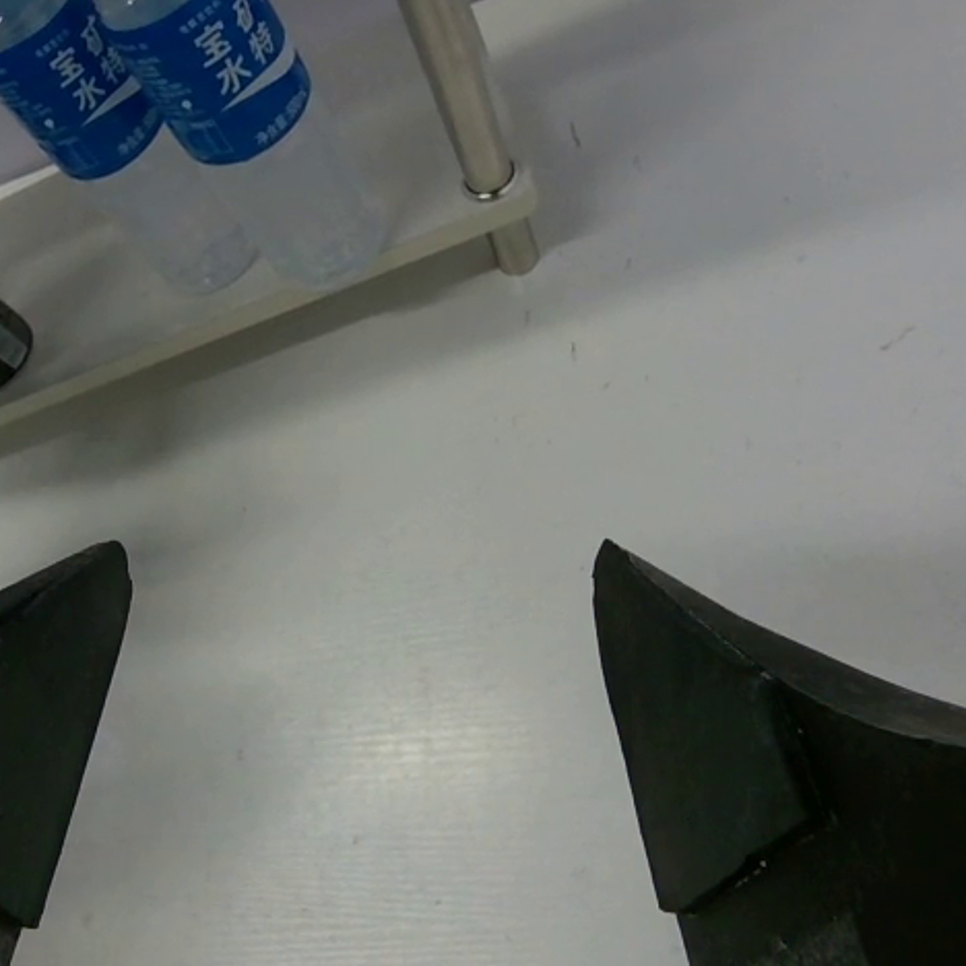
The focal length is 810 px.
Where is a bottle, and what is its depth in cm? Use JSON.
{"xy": [207, 46], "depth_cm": 30.7}
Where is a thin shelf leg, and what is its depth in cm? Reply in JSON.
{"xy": [440, 17], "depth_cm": 33.5}
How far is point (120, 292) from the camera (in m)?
0.494
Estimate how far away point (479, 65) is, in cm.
36.2
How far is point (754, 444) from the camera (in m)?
0.378
